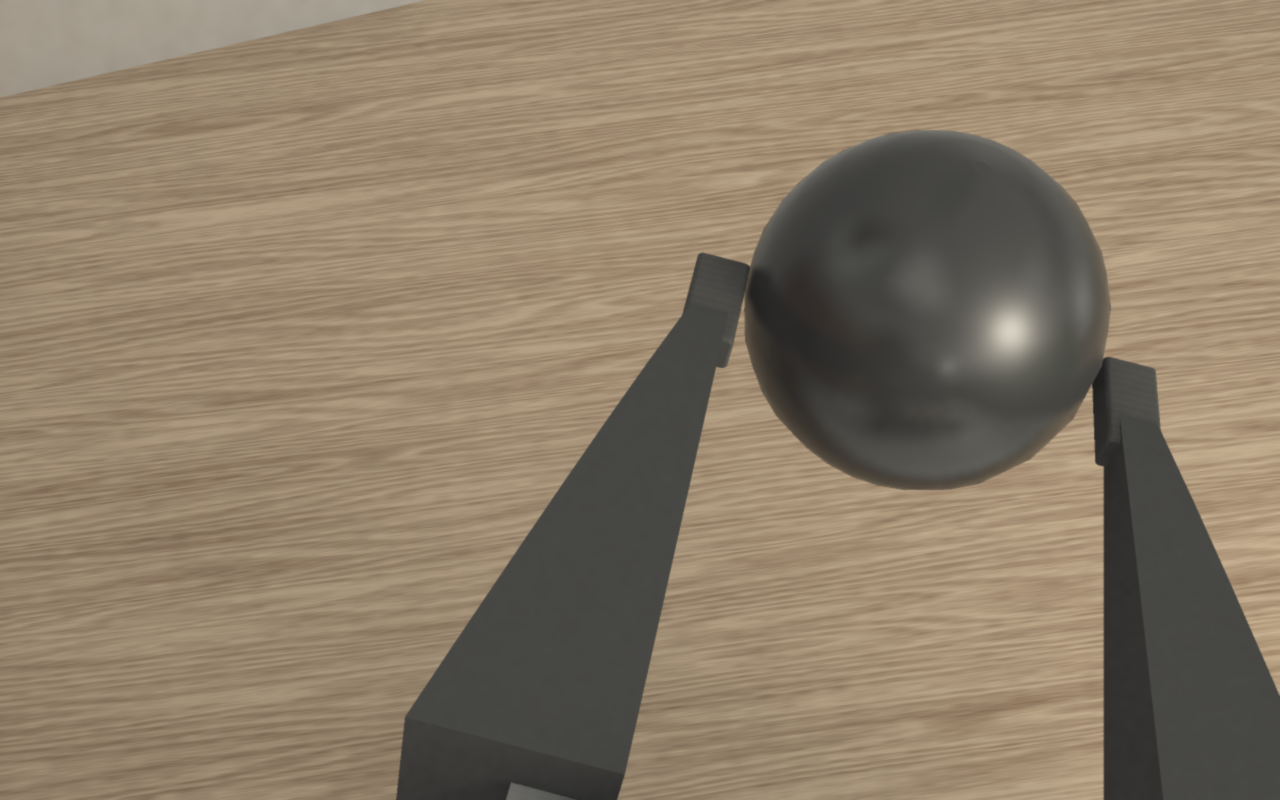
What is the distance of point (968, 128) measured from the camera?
2.373 m

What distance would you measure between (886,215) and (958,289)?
0.018 meters

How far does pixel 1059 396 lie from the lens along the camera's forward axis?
0.857 ft

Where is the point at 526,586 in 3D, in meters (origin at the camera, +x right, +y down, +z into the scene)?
(-0.016, 0.026, 0.210)

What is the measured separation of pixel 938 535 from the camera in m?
1.839

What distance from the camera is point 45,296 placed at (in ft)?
7.429

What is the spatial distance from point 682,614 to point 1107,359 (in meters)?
1.534

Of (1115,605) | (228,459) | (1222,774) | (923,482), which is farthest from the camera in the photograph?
(228,459)

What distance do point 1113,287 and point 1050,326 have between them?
195.1 centimetres

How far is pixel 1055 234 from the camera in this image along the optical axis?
0.842 ft

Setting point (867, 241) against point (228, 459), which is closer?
point (867, 241)

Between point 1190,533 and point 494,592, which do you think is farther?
point 1190,533

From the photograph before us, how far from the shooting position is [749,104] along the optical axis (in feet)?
8.065

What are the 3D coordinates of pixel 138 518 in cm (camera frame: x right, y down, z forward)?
(-64.5, 15.2, 195.3)

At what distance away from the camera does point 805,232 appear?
263 millimetres

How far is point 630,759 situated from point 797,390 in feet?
4.762

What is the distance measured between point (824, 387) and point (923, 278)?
0.026 meters

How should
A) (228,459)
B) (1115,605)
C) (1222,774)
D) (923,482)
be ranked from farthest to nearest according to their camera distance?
(228,459) > (923,482) > (1115,605) > (1222,774)

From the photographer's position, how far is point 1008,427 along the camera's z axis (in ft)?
0.850

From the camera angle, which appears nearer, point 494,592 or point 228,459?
point 494,592

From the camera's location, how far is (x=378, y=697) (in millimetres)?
1741

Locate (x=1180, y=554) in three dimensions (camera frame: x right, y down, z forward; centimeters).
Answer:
(8.6, 2.4, 24.1)

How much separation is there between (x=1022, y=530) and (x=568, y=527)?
1688 mm
